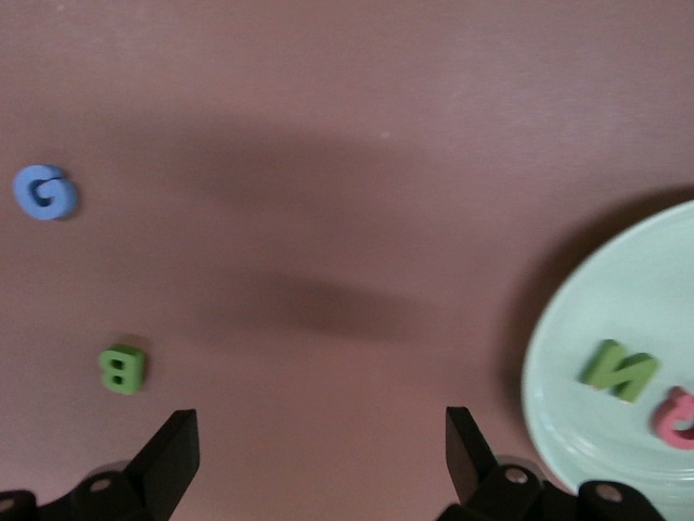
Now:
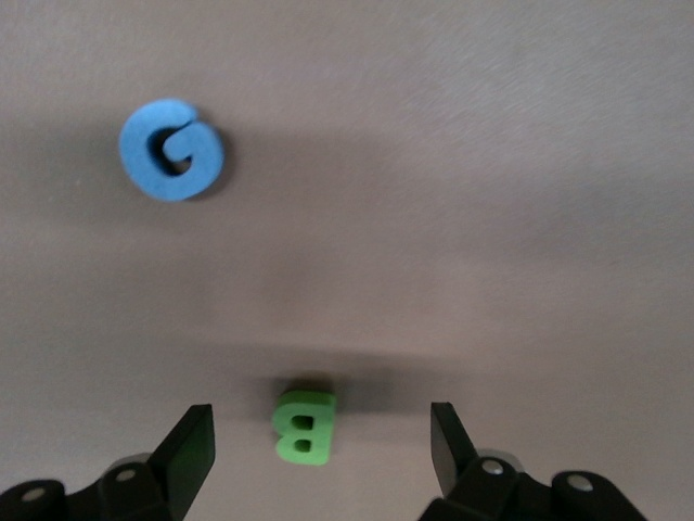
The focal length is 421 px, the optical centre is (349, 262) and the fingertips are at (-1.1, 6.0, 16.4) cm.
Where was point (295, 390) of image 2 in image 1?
[119, 344]
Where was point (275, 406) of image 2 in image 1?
[103, 351]
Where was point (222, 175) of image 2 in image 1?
[76, 207]
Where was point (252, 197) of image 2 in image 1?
[93, 221]
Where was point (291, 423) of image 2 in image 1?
[110, 363]
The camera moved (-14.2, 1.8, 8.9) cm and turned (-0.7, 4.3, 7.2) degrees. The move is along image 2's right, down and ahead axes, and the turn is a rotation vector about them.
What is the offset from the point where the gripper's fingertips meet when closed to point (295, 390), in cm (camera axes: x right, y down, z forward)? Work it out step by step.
In image 1: (119, 344)
Lens distortion: small
Without the rotation = (119, 344) rotated by (0.7, -4.3, -7.2) degrees = (89, 374)
Shift in x = 89 - 295 = -206 px
Pixels from centre = 89 - 349 = -260 px
Depth = (focal length · move right - pixels from centre · move ahead) / shift = (421 · (-14.2) - (-260) · 8.9) / (-206) = (-5978.2 - (-2314)) / (-206) = -3664.2 / (-206) = 17.8 cm
Right of the camera = (x - centre x) · depth / focal length = (295 - 349) · 17.8 / 421 = -2.3 cm
Down from the camera = (y - centre y) · depth / focal length = (390 - 262) · 17.8 / 421 = 5.4 cm
Offset = (right, down, depth) - fingertips = (-2.3, 5.4, 17.8) - (-1.1, 6.0, 16.4) = (-1.2, -0.6, 1.4) cm
Between the fingers? maybe
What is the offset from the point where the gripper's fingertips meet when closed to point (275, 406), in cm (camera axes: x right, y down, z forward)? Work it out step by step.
In image 1: (103, 351)
Lens distortion: small
Without the rotation = (103, 351) rotated by (0.7, -4.3, -7.2) degrees = (73, 383)
Shift in x = 73 - 275 = -202 px
Pixels from centre = 73 - 349 = -276 px
Depth = (focal length · move right - pixels from centre · move ahead) / shift = (421 · (-14.2) - (-276) · 8.9) / (-202) = (-5978.2 - (-2456.4)) / (-202) = -3521.8 / (-202) = 17.4 cm
Right of the camera = (x - centre x) · depth / focal length = (275 - 349) · 17.4 / 421 = -3.1 cm
Down from the camera = (y - centre y) · depth / focal length = (406 - 262) · 17.4 / 421 = 6.0 cm
Offset = (right, down, depth) - fingertips = (-3.1, 6.0, 17.4) - (-1.1, 6.0, 16.4) = (-2.0, 0.0, 1.0) cm
Between the fingers? maybe
